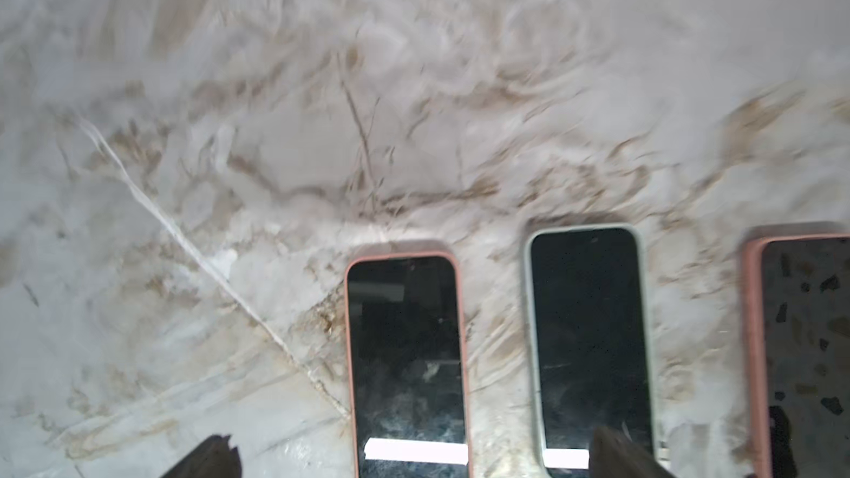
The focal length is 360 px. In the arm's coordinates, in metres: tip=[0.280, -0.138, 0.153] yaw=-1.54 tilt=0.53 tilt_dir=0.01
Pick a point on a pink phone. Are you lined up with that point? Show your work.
Pink phone: at (811, 333)
Spot straight below the gripper: (410, 345)
Gap right in the image ≈ 0.248 m
Gap up in the image ≈ 0.006 m
Image right, in the arm's axes = (cos(yaw), sin(yaw)) = (cos(-1.54), sin(-1.54)) = (0.031, -1.000)
Image up, in the arm's axes = (-sin(yaw), cos(yaw)) = (1.000, 0.031)
Move = gap right * image right + gap up * image up = 0.248 * (0.031, -1.000) + 0.006 * (1.000, 0.031) = (0.014, -0.248) m
Target = tip + move = (0.280, -0.138) + (0.014, -0.248) = (0.294, -0.386) m
Distance to move = sqrt(0.014^2 + (-0.248)^2) = 0.248 m
Lined up (within 0.02 m)? 0.248 >= 0.02, so no
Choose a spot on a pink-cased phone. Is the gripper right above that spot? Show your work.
Pink-cased phone: at (410, 254)
Spot straight below the gripper: (410, 345)
Gap right in the image ≈ 0.000 m
Gap up in the image ≈ 0.052 m
Image right, in the arm's axes = (cos(yaw), sin(yaw)) = (cos(-1.54), sin(-1.54)) = (0.031, -1.000)
Image up, in the arm's axes = (-sin(yaw), cos(yaw)) = (1.000, 0.031)
Move = gap right * image right + gap up * image up = 0.000 * (0.031, -1.000) + 0.052 * (1.000, 0.031) = (0.052, 0.002) m
Target = tip + move = (0.280, -0.138) + (0.052, 0.002) = (0.332, -0.136) m
Distance to move = sqrt(0.052^2 + 0.002^2) = 0.052 m
Lined up (within 0.02 m)? 0.052 >= 0.02, so no
